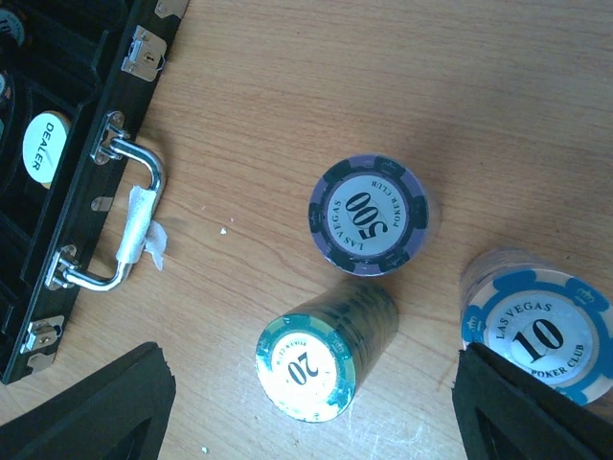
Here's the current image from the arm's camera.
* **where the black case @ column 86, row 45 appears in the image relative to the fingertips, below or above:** above
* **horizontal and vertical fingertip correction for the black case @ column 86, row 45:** left by 151 mm, up by 75 mm
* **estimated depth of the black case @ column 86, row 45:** 247 mm
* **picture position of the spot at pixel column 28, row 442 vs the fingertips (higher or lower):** lower
